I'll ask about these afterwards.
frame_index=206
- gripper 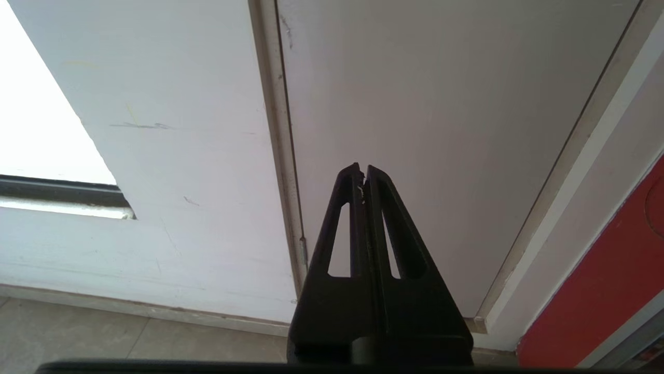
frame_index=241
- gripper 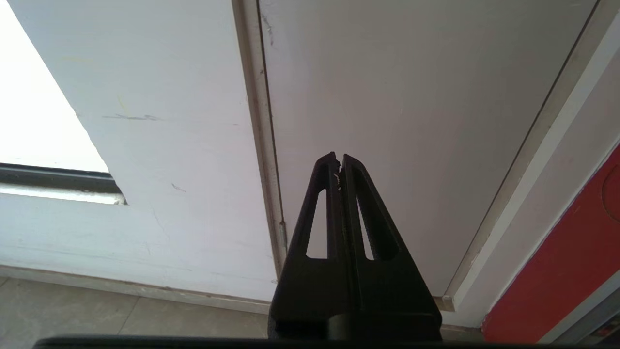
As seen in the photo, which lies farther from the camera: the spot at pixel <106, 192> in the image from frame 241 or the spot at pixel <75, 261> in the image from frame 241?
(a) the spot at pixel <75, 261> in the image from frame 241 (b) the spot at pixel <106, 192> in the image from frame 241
a
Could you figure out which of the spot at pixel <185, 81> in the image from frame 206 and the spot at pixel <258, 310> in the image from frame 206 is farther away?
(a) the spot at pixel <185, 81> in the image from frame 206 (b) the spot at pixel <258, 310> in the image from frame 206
b
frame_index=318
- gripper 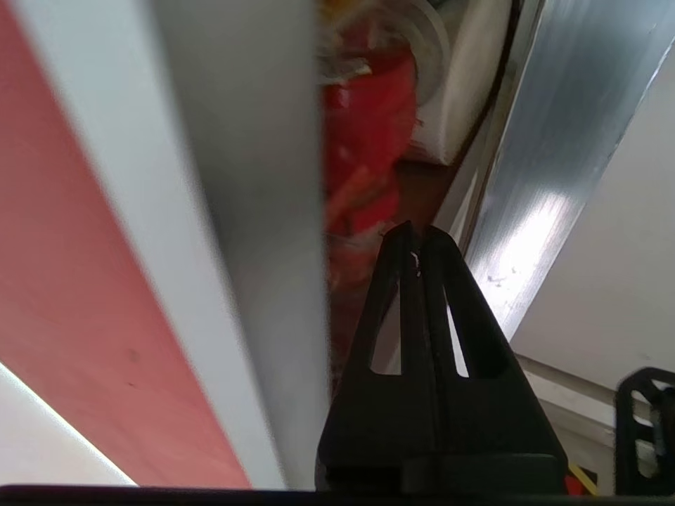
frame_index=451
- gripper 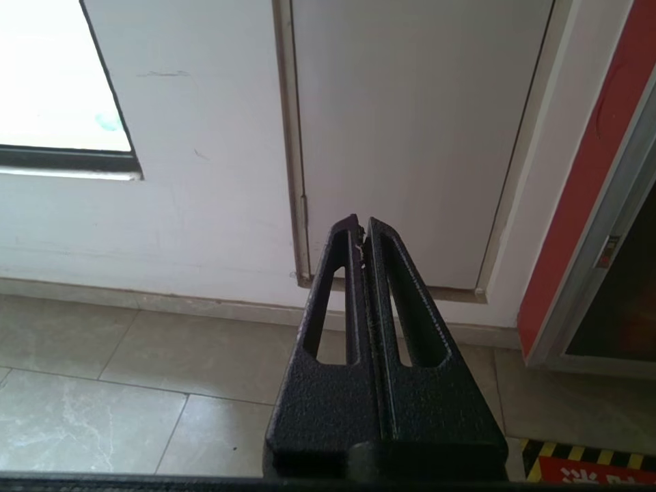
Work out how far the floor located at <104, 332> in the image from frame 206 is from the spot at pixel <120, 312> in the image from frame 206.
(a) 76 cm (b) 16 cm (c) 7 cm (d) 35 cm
c
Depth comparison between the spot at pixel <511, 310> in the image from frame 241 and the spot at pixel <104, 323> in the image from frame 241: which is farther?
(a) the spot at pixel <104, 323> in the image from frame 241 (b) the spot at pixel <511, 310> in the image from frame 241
a
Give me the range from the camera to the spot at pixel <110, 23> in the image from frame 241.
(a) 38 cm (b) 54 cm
b
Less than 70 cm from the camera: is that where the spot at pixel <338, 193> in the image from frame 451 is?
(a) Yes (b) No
b
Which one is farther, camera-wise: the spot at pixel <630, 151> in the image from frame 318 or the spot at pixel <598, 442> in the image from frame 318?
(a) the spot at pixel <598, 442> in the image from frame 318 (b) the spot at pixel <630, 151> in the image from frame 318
a
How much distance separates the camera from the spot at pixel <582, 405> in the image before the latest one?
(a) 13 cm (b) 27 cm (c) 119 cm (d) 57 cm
c
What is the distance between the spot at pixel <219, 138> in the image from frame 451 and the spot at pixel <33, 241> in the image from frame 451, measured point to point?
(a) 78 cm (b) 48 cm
a
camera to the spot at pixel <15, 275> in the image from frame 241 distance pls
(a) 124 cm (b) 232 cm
a
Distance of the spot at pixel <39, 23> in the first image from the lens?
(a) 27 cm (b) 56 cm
b
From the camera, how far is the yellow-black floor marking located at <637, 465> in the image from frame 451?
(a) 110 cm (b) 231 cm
a
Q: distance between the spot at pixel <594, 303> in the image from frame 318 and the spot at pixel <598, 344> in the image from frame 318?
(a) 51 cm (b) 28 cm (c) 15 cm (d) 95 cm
c
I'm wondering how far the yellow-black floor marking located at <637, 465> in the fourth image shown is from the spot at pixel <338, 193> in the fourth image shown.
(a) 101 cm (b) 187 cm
a
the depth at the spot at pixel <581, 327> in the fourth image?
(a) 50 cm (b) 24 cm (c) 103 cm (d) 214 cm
c
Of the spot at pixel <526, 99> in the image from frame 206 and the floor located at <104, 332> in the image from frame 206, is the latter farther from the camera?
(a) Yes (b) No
a
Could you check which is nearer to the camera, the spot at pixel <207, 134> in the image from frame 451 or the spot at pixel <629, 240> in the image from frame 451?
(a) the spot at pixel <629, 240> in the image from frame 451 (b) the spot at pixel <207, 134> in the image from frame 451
a
